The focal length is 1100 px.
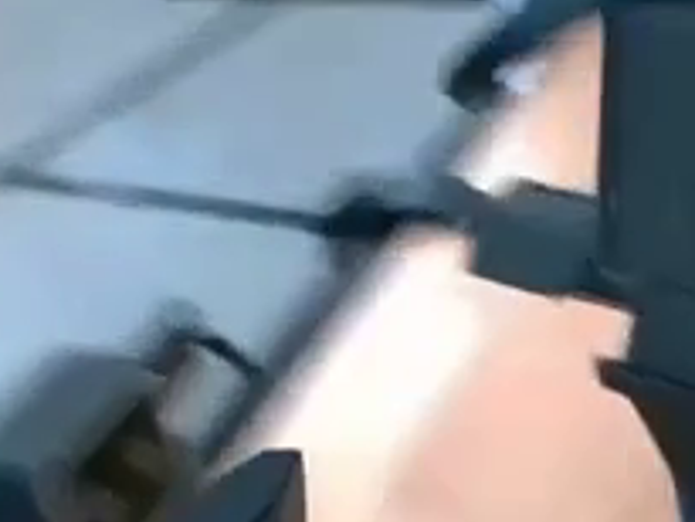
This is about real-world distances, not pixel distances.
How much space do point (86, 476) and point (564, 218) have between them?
12.5 cm

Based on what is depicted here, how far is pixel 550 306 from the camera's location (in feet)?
1.19

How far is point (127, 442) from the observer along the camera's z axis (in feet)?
0.86

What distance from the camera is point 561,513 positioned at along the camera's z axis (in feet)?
0.92

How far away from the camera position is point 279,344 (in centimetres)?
36.7

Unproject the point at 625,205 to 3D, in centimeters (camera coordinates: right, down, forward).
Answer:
(3.5, -0.7, 13.7)

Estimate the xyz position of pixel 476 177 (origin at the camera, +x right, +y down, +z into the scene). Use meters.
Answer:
(0.053, -0.034, 0.448)

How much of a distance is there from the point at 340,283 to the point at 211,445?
94 mm

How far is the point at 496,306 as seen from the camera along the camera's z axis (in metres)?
0.37

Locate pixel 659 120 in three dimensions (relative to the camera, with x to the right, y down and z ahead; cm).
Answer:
(3.7, -1.7, 12.9)

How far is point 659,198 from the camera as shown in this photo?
13.1 centimetres

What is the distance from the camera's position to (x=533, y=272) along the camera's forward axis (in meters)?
0.21

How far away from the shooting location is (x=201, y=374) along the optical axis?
325mm

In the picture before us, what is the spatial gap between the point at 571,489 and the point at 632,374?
4.39 inches

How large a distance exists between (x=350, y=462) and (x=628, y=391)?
0.14m

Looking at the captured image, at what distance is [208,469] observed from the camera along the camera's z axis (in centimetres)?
31.3
